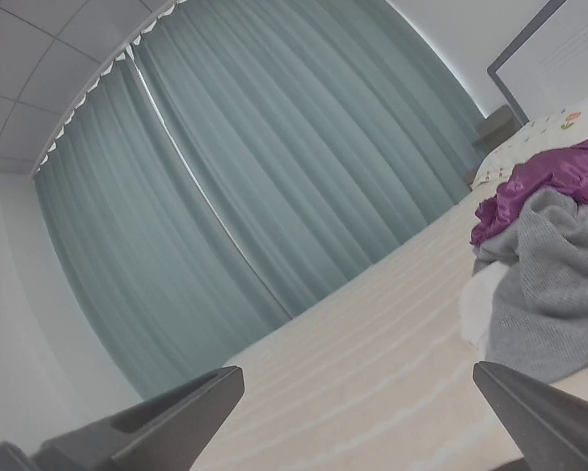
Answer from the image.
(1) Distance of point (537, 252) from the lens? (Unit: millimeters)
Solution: Approximately 155 millimeters.
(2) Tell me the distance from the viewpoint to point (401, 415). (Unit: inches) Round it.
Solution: Approximately 9 inches.
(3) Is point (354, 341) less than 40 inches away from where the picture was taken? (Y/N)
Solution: Y.
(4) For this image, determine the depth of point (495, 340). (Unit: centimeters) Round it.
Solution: Approximately 18 centimeters.
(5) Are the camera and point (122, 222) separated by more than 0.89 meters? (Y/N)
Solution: Y.
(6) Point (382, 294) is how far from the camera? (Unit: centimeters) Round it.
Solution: Approximately 64 centimeters.
